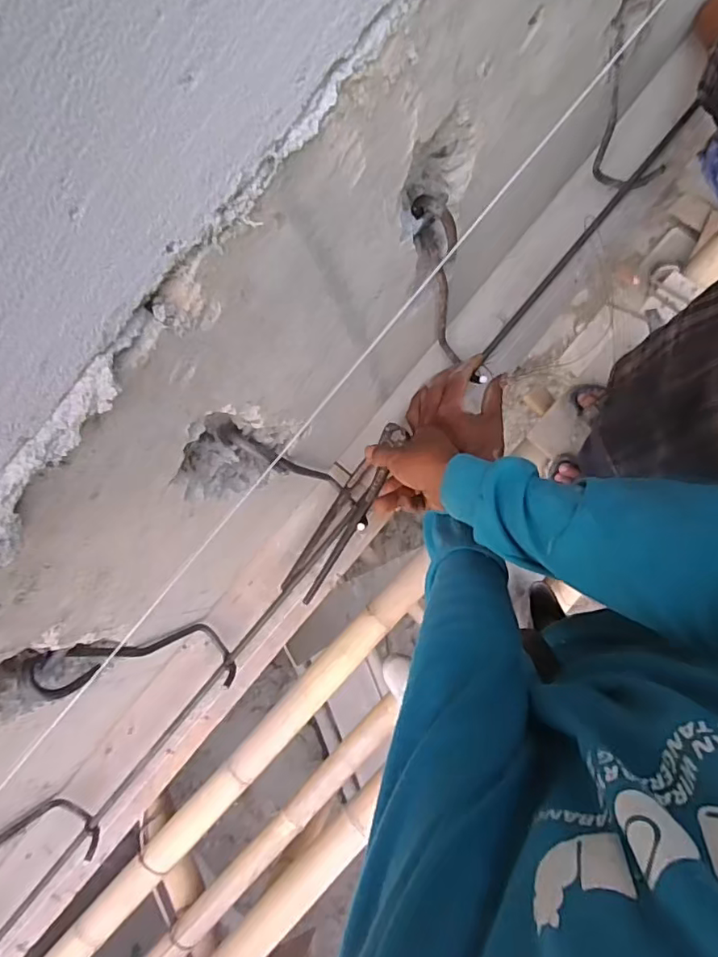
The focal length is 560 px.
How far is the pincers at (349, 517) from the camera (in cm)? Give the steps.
Edges: (394, 423), (285, 594)
Actual size ≈ 22.1 cm
Size in pixels = √((394 - 285)² + (594 - 423)²) = 203 px
Distance = focal length · actual size / size in pixels = 560 · 22.1 / 203 = 61.0 cm
